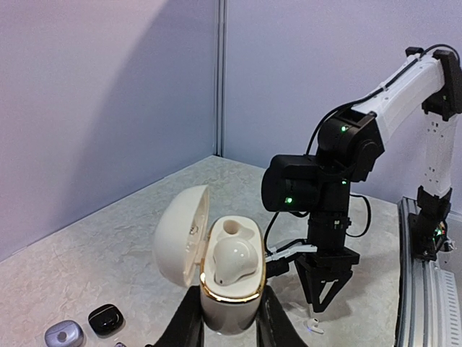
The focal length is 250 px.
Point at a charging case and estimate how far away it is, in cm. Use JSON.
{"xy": [183, 246], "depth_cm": 7.1}
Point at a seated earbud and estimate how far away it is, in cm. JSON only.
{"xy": [234, 256], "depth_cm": 7.6}
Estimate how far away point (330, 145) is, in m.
0.29
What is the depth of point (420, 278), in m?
0.36
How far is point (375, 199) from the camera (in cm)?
66.7
